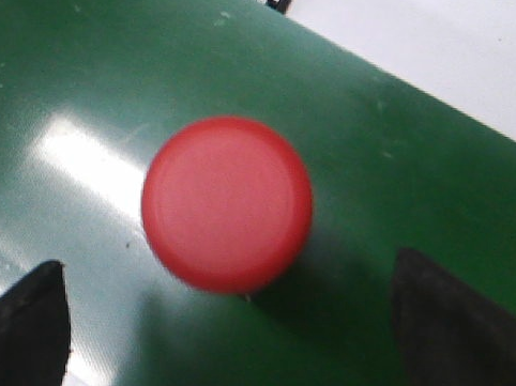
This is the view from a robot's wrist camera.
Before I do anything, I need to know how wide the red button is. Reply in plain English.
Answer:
Approximately 36mm.
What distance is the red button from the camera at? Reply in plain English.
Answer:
111mm or so.
